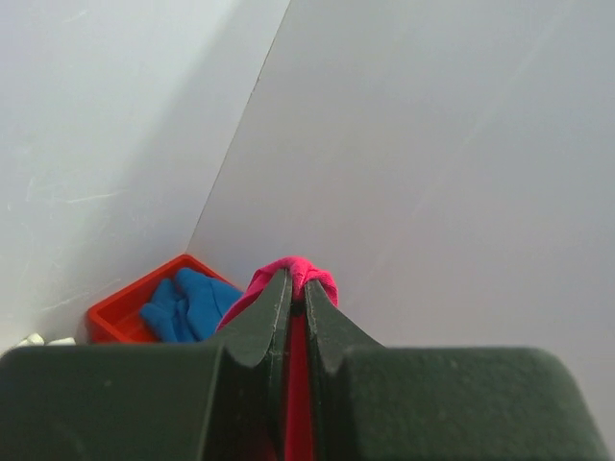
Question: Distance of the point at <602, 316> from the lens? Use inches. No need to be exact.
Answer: 25 in

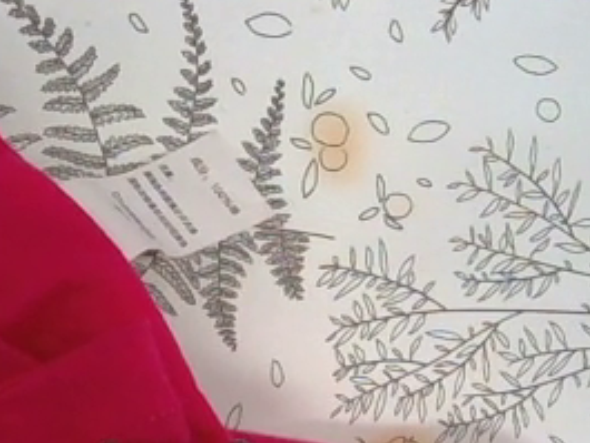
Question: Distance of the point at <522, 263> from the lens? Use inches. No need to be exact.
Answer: 9 in

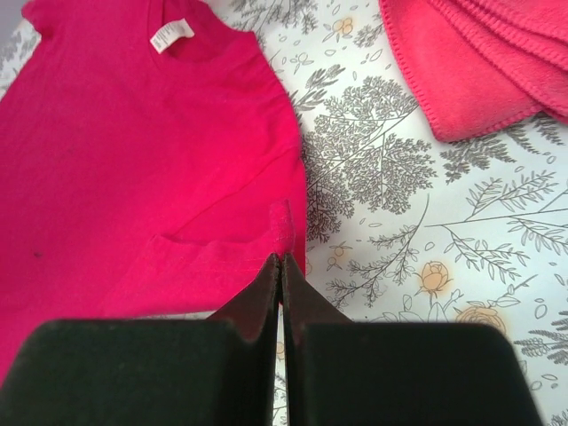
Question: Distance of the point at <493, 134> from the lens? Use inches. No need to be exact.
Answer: 9 in

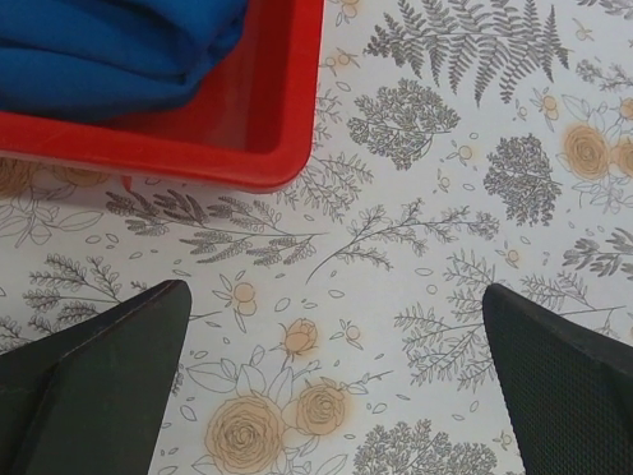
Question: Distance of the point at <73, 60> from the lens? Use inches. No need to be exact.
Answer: 8 in

